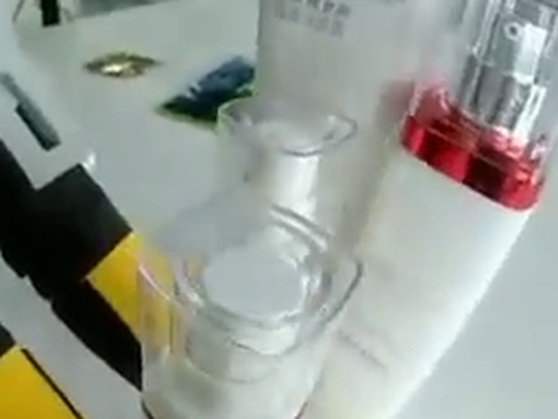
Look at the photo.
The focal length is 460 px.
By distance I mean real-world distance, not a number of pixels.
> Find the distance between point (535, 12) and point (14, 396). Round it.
About 0.13 m.
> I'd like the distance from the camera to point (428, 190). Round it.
About 0.11 m.
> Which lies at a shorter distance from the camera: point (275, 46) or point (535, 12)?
Point (535, 12).
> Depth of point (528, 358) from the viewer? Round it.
About 0.22 m.
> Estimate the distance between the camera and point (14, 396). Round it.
About 0.07 m.
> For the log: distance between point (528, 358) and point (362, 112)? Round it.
About 0.18 m.
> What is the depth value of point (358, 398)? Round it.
About 0.16 m.
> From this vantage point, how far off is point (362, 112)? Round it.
About 0.13 m.
